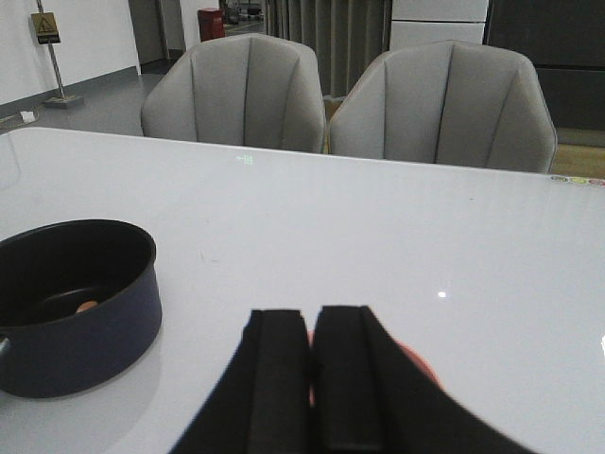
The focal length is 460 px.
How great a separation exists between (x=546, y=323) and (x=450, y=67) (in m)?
0.70

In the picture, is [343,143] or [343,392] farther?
[343,143]

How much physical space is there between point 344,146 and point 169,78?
1.531 ft

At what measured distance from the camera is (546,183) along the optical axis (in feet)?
2.34

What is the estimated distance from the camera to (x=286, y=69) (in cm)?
108.1

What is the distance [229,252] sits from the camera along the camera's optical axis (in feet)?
1.89

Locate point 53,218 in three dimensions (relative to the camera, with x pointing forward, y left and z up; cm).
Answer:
(67.6, 36.6, -0.2)

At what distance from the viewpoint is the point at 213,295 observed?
500 millimetres

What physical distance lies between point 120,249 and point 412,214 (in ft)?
1.25

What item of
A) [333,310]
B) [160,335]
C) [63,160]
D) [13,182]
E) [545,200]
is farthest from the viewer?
[63,160]

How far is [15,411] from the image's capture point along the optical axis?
376 mm

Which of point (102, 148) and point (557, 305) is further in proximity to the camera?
point (102, 148)

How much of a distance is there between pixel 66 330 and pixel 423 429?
1.138 ft

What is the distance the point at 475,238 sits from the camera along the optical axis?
58.8cm

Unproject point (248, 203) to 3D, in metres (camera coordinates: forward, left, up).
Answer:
(0.696, 0.087, 0.020)

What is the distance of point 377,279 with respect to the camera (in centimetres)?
52.0

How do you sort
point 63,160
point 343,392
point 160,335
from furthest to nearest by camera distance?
point 63,160
point 160,335
point 343,392

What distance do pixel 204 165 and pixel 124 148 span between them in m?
0.20

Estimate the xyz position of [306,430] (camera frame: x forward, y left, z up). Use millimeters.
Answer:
(76, 0, -35)

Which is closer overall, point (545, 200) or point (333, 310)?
point (333, 310)

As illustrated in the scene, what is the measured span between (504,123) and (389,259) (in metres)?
0.53

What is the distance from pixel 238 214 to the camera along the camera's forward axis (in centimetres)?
66.6

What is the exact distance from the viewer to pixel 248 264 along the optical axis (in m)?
0.55
